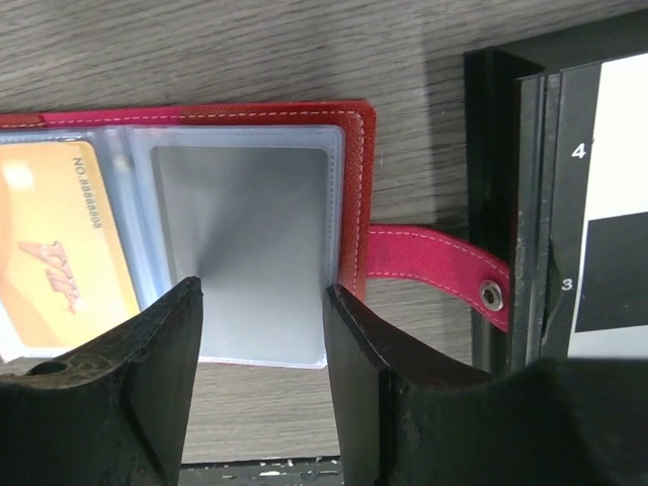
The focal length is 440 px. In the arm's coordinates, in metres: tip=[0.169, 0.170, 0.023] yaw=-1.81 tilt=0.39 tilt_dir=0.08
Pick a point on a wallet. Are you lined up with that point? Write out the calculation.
Wallet: at (81, 207)
Spot straight below the gripper: (264, 283)
Gap right in the picture ≈ -0.060 m
Gap up in the picture ≈ 0.028 m
Picture right, in the arm's axes = (cos(yaw), sin(yaw)) = (cos(-1.81), sin(-1.81)) = (-0.237, -0.972)
Picture up, in the arm's axes = (-sin(yaw), cos(yaw)) = (0.972, -0.237)
Move = gap right × picture right + gap up × picture up = -0.060 × (-0.237, -0.972) + 0.028 × (0.972, -0.237) = (0.041, 0.052) m
Goal = tip + move = (0.169, 0.170) + (0.041, 0.052) = (0.210, 0.222) m
Length of the move = √(0.041² + 0.052²) = 0.066 m
Lined up (within 0.02 m)? 0.066 ≥ 0.02, so no
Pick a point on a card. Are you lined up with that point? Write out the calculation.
Card: at (25, 187)
Spot straight below the gripper: (264, 283)
Gap right in the picture ≈ -0.078 m
Gap up in the picture ≈ 0.034 m
Picture right, in the arm's axes = (cos(yaw), sin(yaw)) = (cos(-1.81), sin(-1.81)) = (-0.237, -0.972)
Picture up, in the arm's axes = (-sin(yaw), cos(yaw)) = (0.972, -0.237)
Move = gap right × picture right + gap up × picture up = -0.078 × (-0.237, -0.972) + 0.034 × (0.972, -0.237) = (0.052, 0.068) m
Goal = tip + move = (0.169, 0.170) + (0.052, 0.068) = (0.221, 0.238) m
Length of the move = √(0.052² + 0.068²) = 0.086 m
Lined up (within 0.02 m)? 0.086 ≥ 0.02, so no
